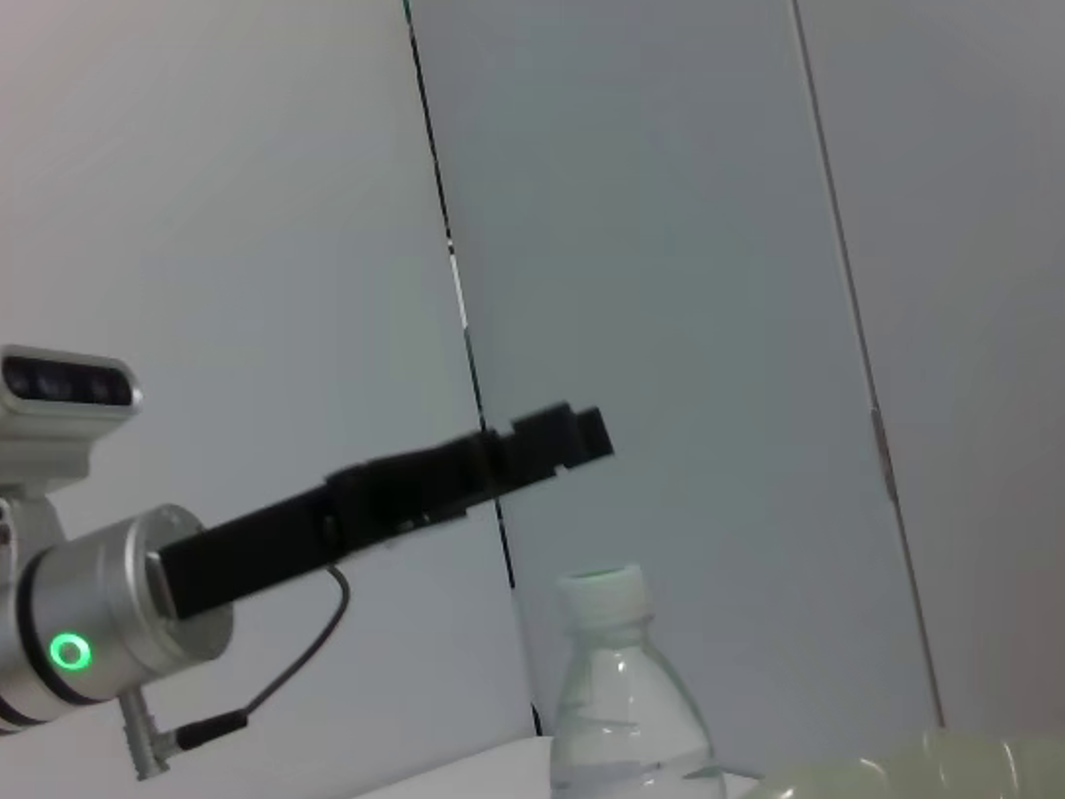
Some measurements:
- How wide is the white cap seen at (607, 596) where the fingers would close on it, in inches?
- 0.7 in
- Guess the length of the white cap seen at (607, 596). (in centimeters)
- 2.9 cm
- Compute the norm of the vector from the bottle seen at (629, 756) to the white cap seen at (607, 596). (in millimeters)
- 52 mm
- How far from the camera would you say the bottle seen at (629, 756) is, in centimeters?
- 39.5 cm
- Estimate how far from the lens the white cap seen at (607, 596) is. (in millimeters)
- 407 mm
